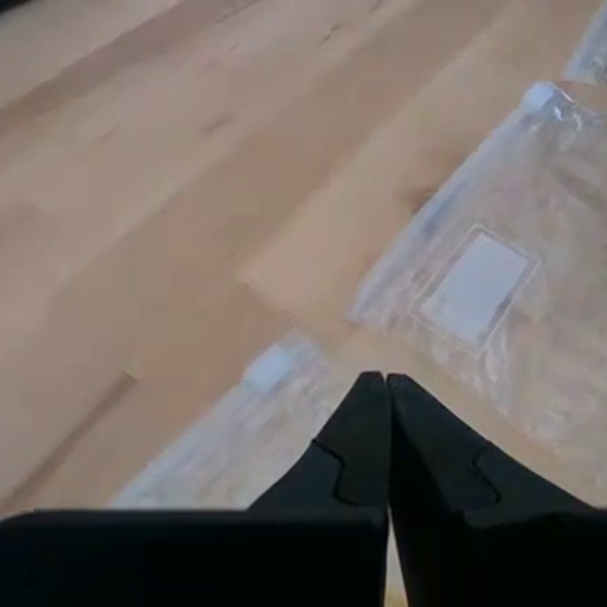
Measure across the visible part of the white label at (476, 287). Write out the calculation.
Physical size ≈ 2.3 cm
Edges: (450, 270), (505, 307)
Size in pixels = √((505 - 450)² + (307 - 270)²) = 66 px
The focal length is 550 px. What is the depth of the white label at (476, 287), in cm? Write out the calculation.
Depth = focal length × physical size / size in pixels = 550 × 2.3 / 66 = 19.2 cm
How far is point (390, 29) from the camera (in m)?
0.28
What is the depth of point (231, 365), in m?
0.17
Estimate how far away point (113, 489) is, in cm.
14.6
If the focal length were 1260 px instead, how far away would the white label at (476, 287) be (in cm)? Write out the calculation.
Depth = focal length × physical size / size in pixels = 1260 × 2.3 / 66 = 43.9 cm
